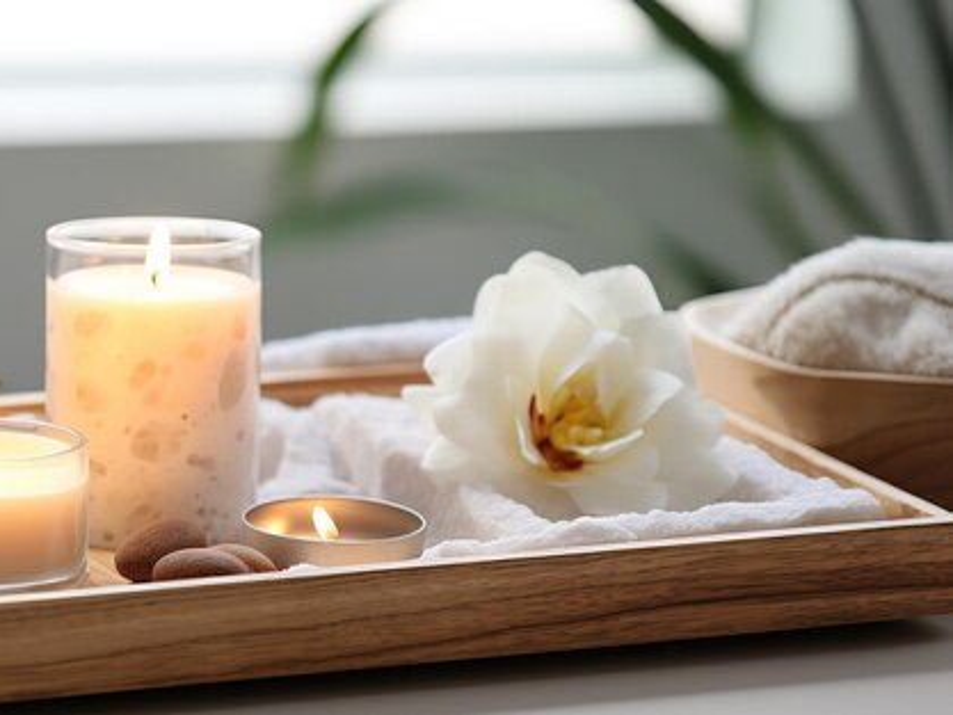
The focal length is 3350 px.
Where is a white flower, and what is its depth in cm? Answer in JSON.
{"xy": [572, 396], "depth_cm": 112.7}
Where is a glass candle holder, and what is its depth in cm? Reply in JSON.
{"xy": [158, 366], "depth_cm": 110.6}
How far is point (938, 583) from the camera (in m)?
1.06
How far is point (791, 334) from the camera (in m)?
1.21
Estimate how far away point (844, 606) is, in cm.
105.0
